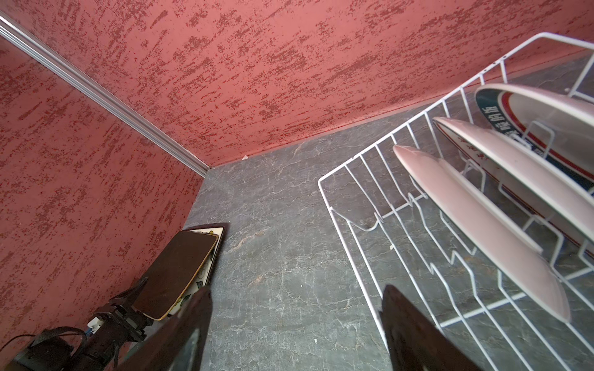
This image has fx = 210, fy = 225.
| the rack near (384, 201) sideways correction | 17.0 centimetres right |
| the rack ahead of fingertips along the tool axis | 25.9 centimetres |
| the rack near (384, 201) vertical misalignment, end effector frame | 11.6 centimetres down |
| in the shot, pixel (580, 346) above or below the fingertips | below |
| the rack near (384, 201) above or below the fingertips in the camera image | above |
